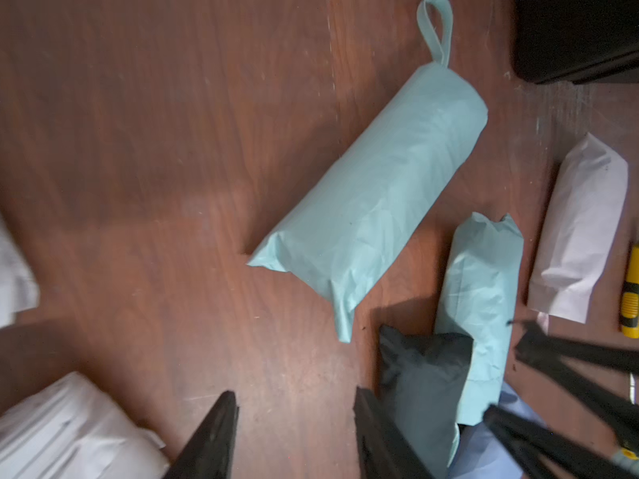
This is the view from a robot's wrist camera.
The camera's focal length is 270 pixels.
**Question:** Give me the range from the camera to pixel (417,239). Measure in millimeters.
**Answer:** about 242mm

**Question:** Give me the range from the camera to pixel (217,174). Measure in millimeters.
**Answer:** about 165mm

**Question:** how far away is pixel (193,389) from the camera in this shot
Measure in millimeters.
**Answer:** about 169mm

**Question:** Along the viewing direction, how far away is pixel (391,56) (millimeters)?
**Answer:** about 214mm

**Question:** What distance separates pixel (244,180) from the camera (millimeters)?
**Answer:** about 172mm

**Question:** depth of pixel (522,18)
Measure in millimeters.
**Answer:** about 262mm

